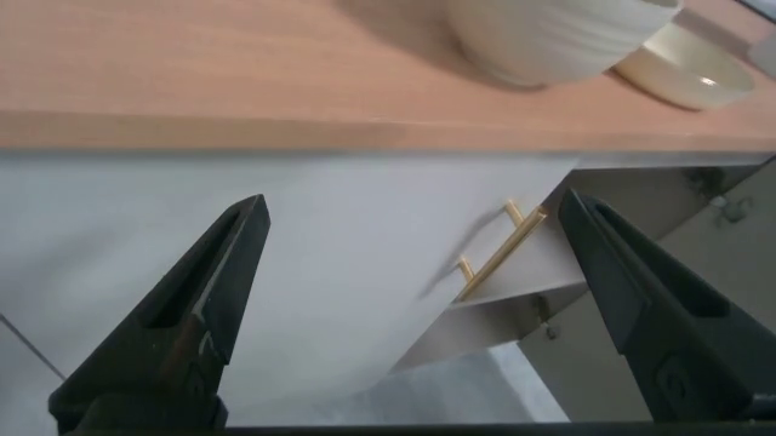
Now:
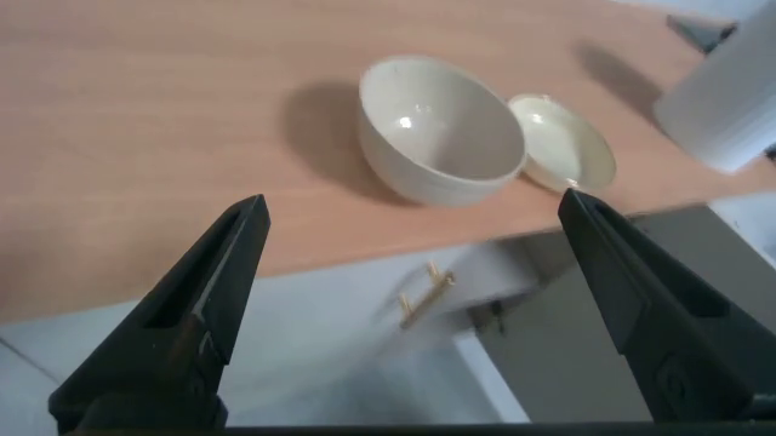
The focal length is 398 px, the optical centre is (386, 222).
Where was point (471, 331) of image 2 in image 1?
[510, 338]
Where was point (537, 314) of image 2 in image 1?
[593, 313]
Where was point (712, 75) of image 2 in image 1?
out of view
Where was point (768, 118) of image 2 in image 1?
out of view
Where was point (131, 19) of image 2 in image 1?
out of view
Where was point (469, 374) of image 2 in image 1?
[508, 390]
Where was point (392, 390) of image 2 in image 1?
[422, 403]
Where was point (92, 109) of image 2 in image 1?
out of view
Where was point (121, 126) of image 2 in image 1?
out of view
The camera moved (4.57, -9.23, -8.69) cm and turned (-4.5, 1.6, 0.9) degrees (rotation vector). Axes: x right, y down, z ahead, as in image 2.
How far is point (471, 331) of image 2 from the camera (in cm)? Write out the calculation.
In image 1: (510, 338)
Lens distortion: small
With the camera's turn undone = (510, 338) rotated by (4.5, -1.6, -0.9) degrees = (497, 302)
Parallax in y = 302 - 331 = -29 px
Pixels from centre = 302 - 222 = 80 px
Depth = (focal length * move down - pixels from centre * move ahead) / parallax = (398 * (-9.23) - 80 * (-8.69)) / (-29) = (-3673.54 - (-695.2)) / (-29) = -2978.34 / (-29) = 102.7 cm
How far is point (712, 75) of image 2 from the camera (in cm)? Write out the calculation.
In image 1: out of view, so can't triangulate
Depth by eye ~ 53.7 cm
